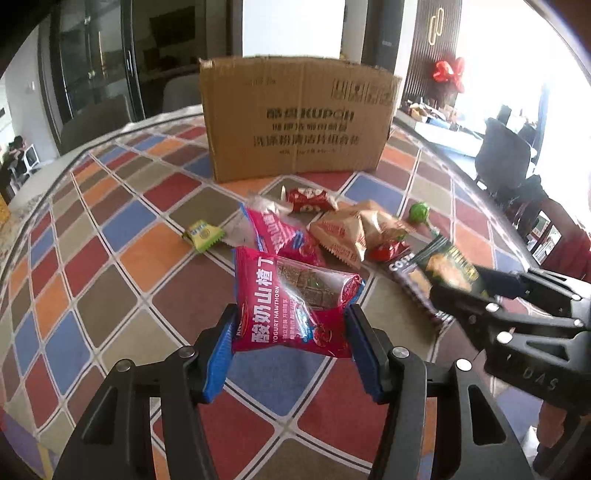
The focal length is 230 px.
Question: Find out if the spot at pixel 435,165 is farther than 20 centimetres from the camera
Answer: yep

Question: Determine the additional camera distance of the spot at pixel 448,152 over the spot at pixel 159,219. I need it in centimeters.
Answer: 189.8 centimetres

Question: Estimate depth: the spot at pixel 194,149. I need it in centimeters.
Answer: 34.2 centimetres

Question: The spot at pixel 147,127 vs the spot at pixel 346,210, which is nearer the lens?
Answer: the spot at pixel 346,210

Question: What is the depth value of the spot at pixel 472,146? I need it in centimeters.
Answer: 200.6 centimetres

